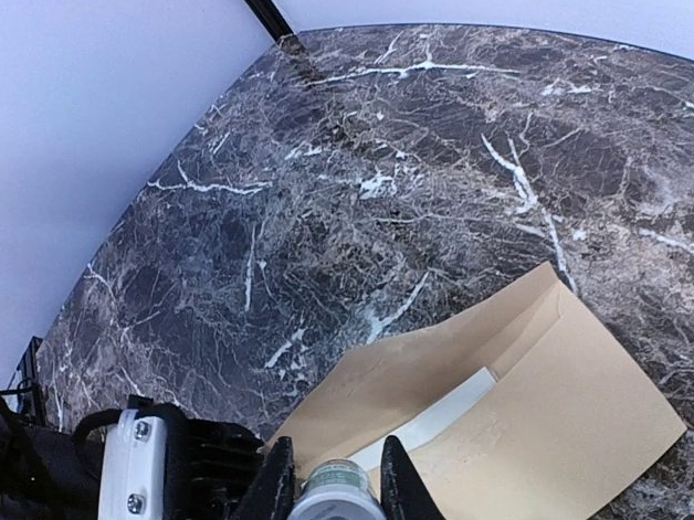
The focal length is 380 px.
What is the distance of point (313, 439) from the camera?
0.684 ft

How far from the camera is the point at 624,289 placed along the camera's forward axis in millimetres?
173

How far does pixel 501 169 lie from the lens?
0.250 metres

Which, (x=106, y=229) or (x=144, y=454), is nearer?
(x=144, y=454)

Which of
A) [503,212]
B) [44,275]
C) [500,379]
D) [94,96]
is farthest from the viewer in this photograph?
[44,275]

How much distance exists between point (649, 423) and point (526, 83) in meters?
0.273

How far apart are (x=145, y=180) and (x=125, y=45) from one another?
0.226 meters

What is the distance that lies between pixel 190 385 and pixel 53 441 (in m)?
0.153

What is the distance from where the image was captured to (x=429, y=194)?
0.267 m

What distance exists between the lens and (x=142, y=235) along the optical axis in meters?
0.444

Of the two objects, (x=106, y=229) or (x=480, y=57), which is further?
(x=106, y=229)

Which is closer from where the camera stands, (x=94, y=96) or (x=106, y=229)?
(x=94, y=96)

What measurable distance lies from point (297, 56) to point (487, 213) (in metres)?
0.411

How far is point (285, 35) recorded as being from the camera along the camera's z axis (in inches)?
22.80

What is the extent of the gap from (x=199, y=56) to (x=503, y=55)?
0.483 meters

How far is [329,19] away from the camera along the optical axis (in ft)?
1.718

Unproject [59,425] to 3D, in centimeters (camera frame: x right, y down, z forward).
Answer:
(-35.7, 20.7, 34.5)

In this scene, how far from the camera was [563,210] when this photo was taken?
0.699 ft

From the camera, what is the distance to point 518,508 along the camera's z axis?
14.4 cm

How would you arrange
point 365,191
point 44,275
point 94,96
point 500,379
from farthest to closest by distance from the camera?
1. point 44,275
2. point 94,96
3. point 365,191
4. point 500,379

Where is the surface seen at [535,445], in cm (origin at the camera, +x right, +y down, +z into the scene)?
(9.5, 9.2, 15.8)

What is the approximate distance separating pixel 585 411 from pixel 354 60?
430mm

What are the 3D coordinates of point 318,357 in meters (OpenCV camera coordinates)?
(-0.018, 0.064, 0.242)
